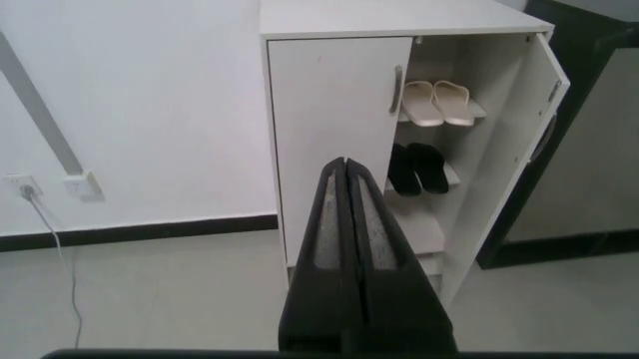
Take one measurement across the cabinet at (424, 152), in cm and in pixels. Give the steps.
Real size ≈ 53.9 cm
Edges: (272, 152), (531, 152)
Size in the image = 531 − 272 = 259 px
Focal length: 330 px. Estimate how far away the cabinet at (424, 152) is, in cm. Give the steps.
Distance = focal length × real size / size in the image = 330 × 53.9 / 259 = 68.7 cm
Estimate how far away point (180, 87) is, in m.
0.869
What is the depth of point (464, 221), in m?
0.935
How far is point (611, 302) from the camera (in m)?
1.101
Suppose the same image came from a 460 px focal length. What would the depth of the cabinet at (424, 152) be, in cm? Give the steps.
Distance = focal length × real size / size in the image = 460 × 53.9 / 259 = 95.7 cm
